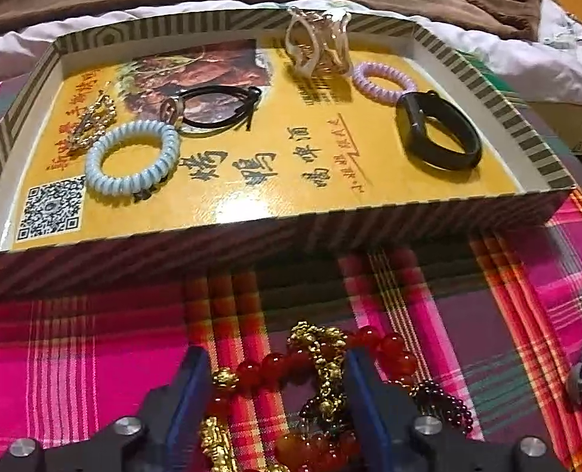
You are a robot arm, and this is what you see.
> please estimate depth for the striped cardboard box at [260, 236]
In inches, please. No need to be exact. Say it as you would aloud.
five inches
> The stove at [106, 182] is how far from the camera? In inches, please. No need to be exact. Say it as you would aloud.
not in view
> Along the viewing direction, how far away is the spot at pixel [273, 209]? In inches, please. No need to be exact. Say it as you would aloud.
seven inches
